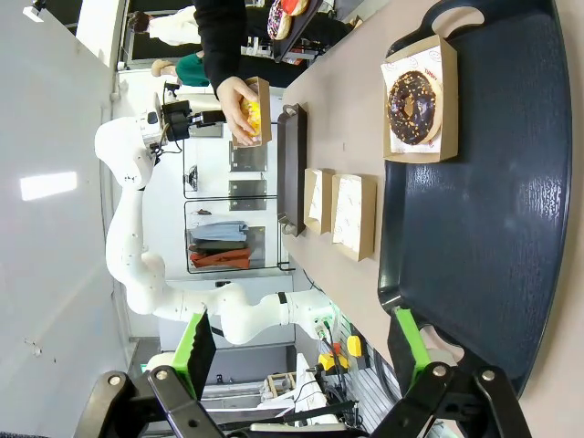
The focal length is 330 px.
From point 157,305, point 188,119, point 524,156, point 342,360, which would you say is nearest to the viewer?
point 524,156

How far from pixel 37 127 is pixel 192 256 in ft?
8.961

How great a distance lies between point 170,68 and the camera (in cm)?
309.2

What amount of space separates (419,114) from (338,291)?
46.2 centimetres

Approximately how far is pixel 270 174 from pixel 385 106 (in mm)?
4258

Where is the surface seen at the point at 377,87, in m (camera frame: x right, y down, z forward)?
(0.134, -0.231, 0.502)

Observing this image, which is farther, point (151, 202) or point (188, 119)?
point (151, 202)

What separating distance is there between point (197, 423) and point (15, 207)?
270.5 cm

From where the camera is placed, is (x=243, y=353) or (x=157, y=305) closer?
(x=157, y=305)

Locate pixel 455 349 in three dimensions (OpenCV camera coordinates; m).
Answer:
(0.187, 0.144, 0.340)

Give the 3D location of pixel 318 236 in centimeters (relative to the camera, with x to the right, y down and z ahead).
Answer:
(5.7, 2.5, 83.0)

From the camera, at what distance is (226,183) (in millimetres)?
4477

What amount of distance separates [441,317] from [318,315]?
769 mm

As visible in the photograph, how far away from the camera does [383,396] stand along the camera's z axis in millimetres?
789

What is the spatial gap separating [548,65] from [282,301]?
3.403 feet

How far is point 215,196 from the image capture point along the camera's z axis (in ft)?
14.641

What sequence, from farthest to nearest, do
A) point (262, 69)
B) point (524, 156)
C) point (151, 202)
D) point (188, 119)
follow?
point (151, 202) → point (262, 69) → point (188, 119) → point (524, 156)

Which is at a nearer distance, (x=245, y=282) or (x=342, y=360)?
(x=342, y=360)

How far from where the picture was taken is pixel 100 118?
12.071 ft

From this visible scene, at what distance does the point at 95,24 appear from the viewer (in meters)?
3.177

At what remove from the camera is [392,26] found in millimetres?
431

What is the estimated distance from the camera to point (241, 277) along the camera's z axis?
4638mm

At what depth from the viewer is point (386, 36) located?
0.453m
